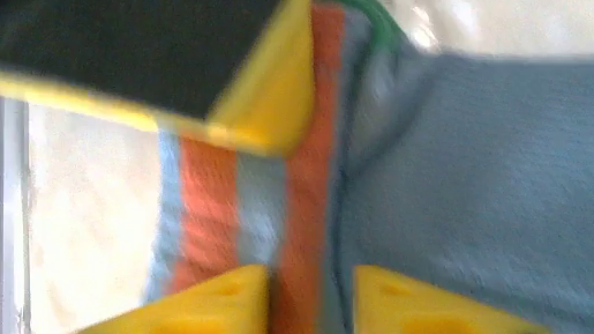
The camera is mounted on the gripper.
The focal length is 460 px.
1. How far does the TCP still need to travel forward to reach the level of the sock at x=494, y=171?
0.019 metres
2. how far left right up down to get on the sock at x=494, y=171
0.042 metres to the right, 0.017 metres up
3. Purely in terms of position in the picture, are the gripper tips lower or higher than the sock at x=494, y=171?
lower
